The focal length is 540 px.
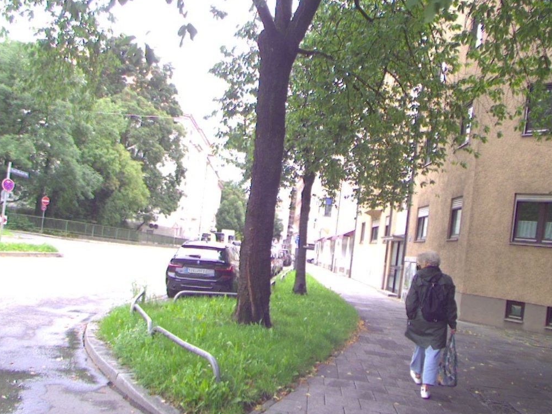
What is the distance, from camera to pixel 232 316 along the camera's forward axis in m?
8.16

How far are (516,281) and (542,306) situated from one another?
2.87 ft

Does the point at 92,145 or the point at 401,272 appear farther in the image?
the point at 92,145

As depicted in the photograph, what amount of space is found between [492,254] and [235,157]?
761 centimetres

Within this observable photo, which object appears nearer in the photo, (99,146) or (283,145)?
(283,145)

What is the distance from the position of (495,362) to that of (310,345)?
11.7 feet

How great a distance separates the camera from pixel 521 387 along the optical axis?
6.99 meters

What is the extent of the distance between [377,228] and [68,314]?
2302 cm

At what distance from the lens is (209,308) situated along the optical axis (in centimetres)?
936

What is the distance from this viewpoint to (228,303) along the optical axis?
10095mm

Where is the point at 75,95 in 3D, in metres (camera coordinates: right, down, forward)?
(-4.11, -2.19, 11.27)

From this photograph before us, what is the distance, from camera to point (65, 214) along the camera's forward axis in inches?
1985

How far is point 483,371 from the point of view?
7769mm

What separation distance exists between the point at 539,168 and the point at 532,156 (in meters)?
0.36

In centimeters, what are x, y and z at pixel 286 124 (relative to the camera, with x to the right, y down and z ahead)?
(15, -117, 819)

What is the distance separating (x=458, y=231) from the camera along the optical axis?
1668 cm

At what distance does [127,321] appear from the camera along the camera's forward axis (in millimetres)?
7303

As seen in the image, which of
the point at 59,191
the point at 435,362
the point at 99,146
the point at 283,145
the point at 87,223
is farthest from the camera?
the point at 87,223

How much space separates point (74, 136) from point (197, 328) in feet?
154

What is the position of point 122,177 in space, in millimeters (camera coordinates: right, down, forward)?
(-14720, -2671, 52006)

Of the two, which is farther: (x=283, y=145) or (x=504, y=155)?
(x=504, y=155)

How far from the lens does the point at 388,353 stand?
27.0 ft

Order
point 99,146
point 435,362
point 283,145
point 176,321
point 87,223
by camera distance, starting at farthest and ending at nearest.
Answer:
point 87,223 → point 99,146 → point 283,145 → point 176,321 → point 435,362
